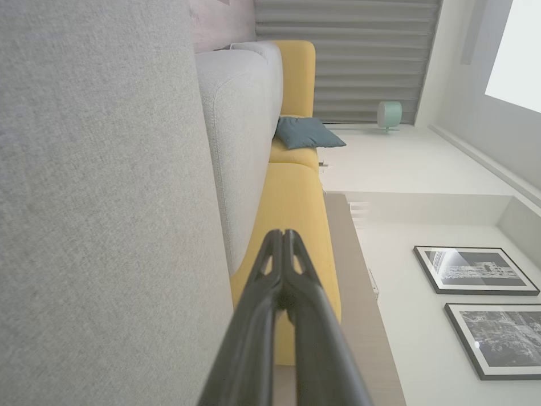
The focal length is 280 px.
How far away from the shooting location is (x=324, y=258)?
1.012m

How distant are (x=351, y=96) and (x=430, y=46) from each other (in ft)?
3.479

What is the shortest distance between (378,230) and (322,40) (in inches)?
98.04

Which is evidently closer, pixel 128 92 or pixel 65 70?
pixel 65 70

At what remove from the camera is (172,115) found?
28.7 centimetres

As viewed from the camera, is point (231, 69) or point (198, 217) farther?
point (231, 69)

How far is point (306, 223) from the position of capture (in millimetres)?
1174

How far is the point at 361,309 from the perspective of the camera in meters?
1.165

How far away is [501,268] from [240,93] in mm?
1967

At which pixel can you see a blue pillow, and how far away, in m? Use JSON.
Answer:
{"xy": [307, 133], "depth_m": 1.991}

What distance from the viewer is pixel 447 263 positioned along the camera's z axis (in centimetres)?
174.2

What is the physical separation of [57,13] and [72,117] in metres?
0.055

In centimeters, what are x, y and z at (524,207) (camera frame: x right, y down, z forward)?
(182.4, 3.2, 187.8)

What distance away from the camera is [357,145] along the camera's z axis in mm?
3051

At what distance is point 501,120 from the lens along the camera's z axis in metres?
2.484

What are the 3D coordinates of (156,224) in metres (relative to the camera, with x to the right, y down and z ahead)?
(-0.101, 0.020, 0.251)

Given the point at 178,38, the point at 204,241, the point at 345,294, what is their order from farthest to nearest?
the point at 345,294 → the point at 204,241 → the point at 178,38

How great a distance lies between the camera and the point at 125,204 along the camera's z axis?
20.8 centimetres
